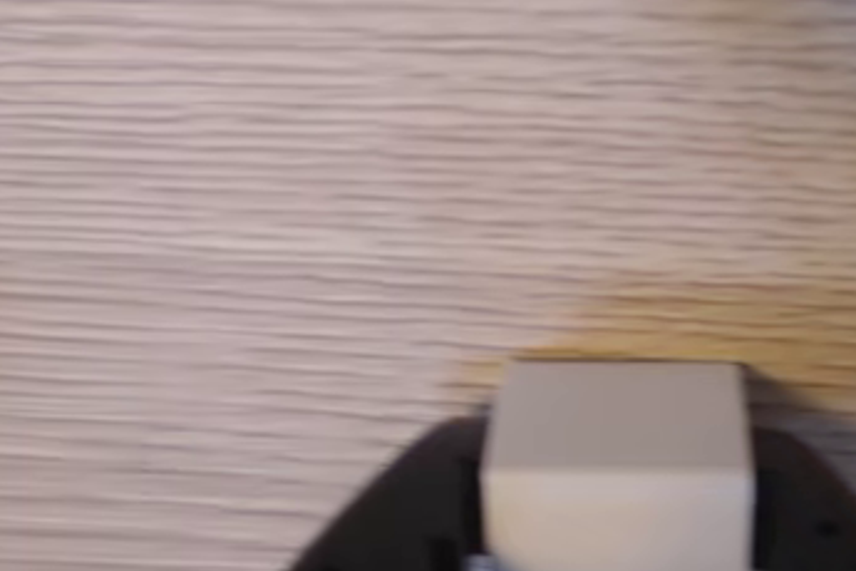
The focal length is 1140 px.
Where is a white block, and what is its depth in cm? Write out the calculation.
Pixel: (616, 525)
Edge pixels: (481, 522), (752, 527)
Size in the image = √((752 − 481)² + (527 − 522)²) = 271 px
Actual size ≈ 2.8 cm
Depth = focal length × actual size ÷ size in the image = 1140 × 2.8 ÷ 271 = 11.8 cm
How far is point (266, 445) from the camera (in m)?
0.139
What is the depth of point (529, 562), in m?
0.118
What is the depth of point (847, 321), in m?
0.131
